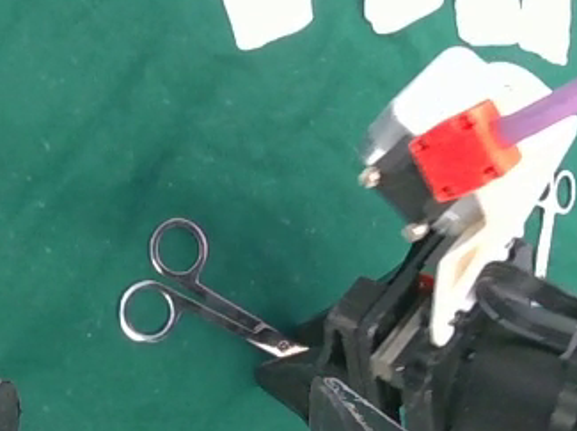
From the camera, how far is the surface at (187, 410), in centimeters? 30.5cm from the camera.
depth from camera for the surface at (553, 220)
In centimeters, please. It's about 46.9cm away.
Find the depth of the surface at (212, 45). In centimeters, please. The surface at (212, 45) sits about 30.9cm away.
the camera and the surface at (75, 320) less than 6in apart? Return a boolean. false
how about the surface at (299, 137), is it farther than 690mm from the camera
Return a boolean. false
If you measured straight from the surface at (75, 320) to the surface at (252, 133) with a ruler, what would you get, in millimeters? ~118mm
